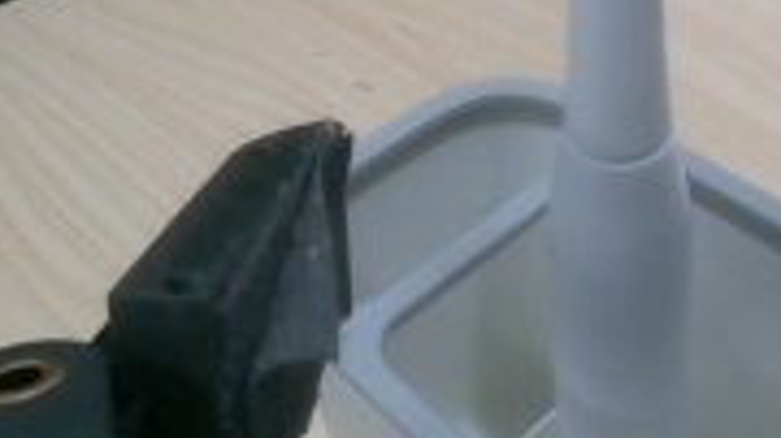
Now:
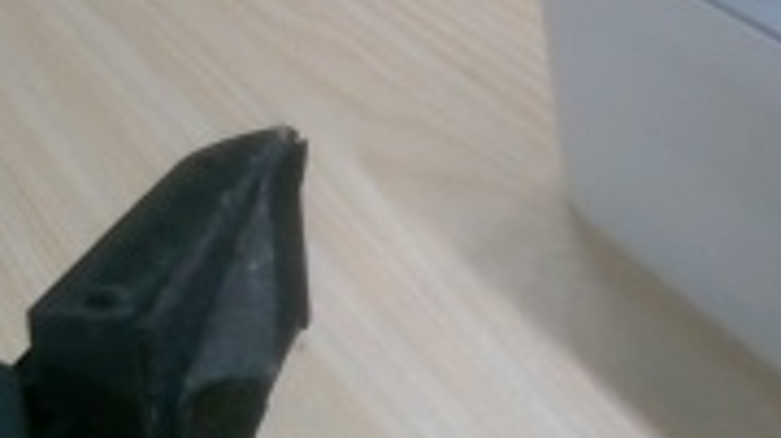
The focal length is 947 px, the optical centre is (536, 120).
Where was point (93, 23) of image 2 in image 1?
out of view
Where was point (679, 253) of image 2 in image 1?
out of view
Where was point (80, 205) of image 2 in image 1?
out of view
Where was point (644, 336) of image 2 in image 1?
out of view
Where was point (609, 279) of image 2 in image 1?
out of view
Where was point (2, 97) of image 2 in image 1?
out of view
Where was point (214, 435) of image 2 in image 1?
on the gripper
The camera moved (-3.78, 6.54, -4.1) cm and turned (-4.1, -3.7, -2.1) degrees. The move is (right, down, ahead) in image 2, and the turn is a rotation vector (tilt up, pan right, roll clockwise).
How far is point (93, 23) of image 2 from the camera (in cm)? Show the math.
Same point in image 1: out of view, so can't triangulate
Depth by eye ≈ 37.9 cm
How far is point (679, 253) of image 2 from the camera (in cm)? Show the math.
Same point in image 1: out of view, so can't triangulate
Depth by eye ≈ 25.1 cm
